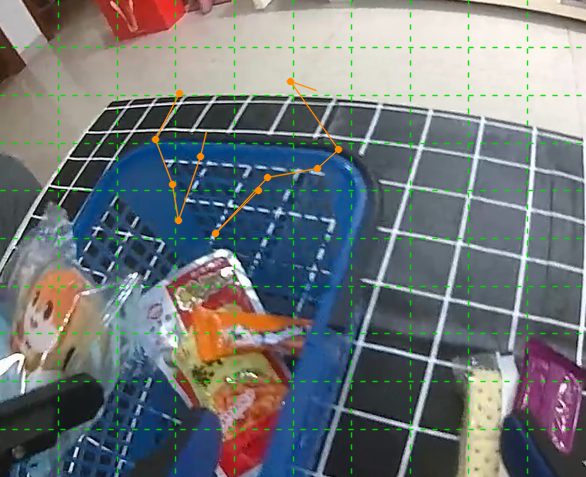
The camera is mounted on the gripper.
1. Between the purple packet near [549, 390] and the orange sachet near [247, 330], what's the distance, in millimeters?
about 191 mm
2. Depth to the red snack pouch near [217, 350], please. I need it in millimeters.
about 254 mm
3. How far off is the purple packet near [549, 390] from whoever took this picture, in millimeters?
about 214 mm
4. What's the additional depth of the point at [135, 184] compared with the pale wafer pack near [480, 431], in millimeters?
about 53 mm
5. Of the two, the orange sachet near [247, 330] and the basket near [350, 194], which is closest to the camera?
the basket
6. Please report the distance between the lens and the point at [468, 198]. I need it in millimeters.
about 329 mm
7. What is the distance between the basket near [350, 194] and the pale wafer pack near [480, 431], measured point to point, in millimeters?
about 159 mm
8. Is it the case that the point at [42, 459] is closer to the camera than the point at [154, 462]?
nope
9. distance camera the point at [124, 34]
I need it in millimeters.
about 1838 mm
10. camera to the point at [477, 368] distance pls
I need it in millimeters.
about 243 mm
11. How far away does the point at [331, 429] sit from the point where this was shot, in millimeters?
about 260 mm
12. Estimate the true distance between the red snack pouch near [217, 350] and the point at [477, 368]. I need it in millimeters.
about 164 mm
